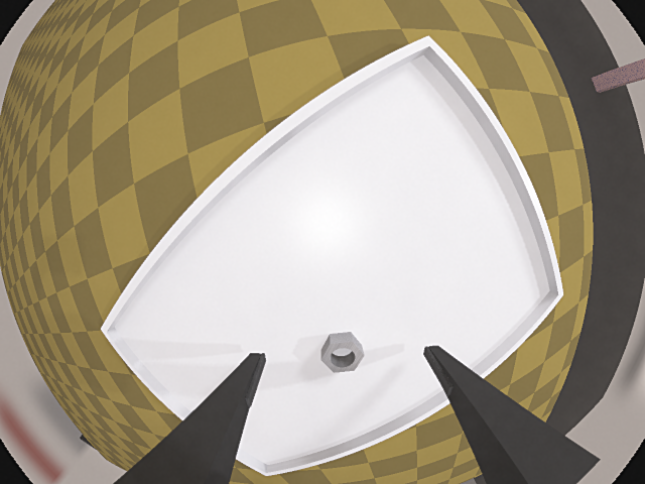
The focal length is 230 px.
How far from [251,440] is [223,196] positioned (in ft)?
0.605

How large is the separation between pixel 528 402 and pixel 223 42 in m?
0.400

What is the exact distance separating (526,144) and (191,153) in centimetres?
20.1

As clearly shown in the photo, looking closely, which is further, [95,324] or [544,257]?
[95,324]

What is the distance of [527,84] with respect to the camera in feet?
0.304

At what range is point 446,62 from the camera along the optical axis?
0.084m

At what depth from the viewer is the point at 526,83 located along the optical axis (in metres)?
0.093

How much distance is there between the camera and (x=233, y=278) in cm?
11.3

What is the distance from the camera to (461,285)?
112 millimetres

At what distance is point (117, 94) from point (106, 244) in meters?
0.110

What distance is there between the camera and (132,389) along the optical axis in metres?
0.138

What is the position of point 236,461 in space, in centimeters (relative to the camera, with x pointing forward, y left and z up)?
(14.8, 8.5, -21.6)

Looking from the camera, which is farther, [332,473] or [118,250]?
[332,473]

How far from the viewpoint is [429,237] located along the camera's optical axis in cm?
10.8

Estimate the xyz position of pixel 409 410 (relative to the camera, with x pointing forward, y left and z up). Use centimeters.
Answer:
(12.7, -6.1, -11.8)

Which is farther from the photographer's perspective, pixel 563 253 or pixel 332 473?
pixel 332 473

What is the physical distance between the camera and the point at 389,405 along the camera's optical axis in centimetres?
12.6
